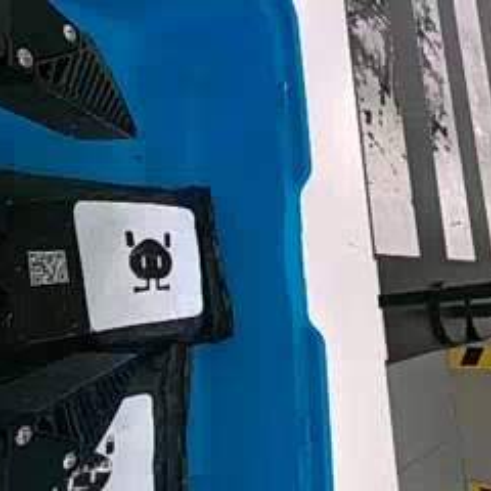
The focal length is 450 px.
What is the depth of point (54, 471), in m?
0.118
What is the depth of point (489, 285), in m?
1.331
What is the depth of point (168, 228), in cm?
21.2
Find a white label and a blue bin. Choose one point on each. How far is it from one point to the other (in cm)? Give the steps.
White label: at (136, 236), depth ≈ 19.6 cm
Blue bin: at (201, 56), depth ≈ 27.4 cm
Offset in the image plane ≈ 11.4 cm
Depth offset = 27.4 − 19.6 = 7.8 cm
Total distance = √(offset in the image plane² + depth offset²) = √(11.4² + 7.8²) = 13.8 cm
